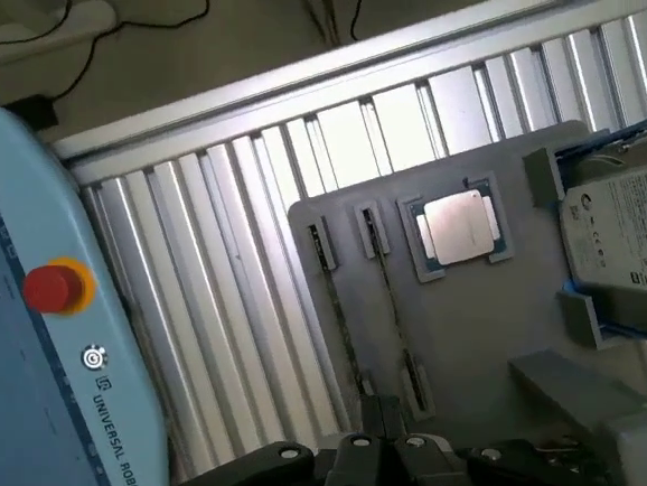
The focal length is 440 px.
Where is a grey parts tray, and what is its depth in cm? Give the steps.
Position in the image: (433, 340)
Edges: (434, 162), (515, 435)
Apparent span = sqrt((515 - 434)^2 + (435 - 162)^2) = 285 px
True span ≈ 19.6 cm
Distance = focal length * true span / apparent span = 440 * 19.6 / 285 = 30.3 cm
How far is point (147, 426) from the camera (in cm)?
28.7
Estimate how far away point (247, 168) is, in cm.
30.7
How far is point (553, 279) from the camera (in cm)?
29.7
